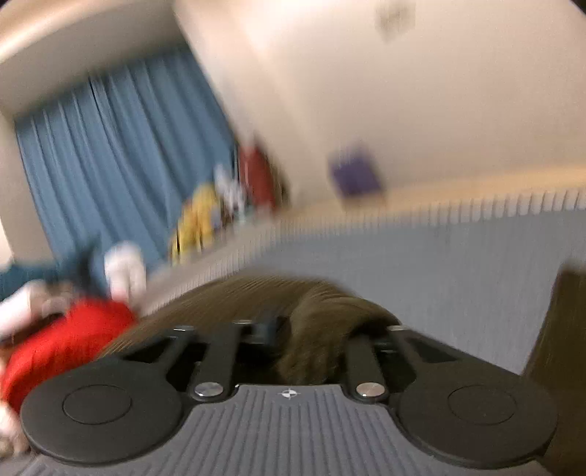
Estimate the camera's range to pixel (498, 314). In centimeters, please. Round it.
29 centimeters
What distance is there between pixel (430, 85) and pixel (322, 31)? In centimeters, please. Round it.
56 centimeters
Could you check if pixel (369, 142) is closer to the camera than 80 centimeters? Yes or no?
No
